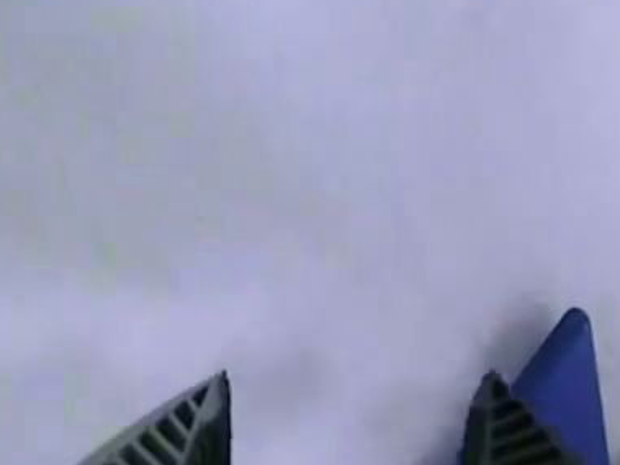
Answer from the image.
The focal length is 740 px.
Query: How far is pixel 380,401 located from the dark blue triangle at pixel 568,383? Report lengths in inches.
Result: 1.4 inches
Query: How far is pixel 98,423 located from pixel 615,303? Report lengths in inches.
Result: 4.0 inches
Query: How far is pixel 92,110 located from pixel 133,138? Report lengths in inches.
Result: 0.3 inches
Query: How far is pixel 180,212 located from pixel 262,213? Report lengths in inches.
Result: 0.6 inches
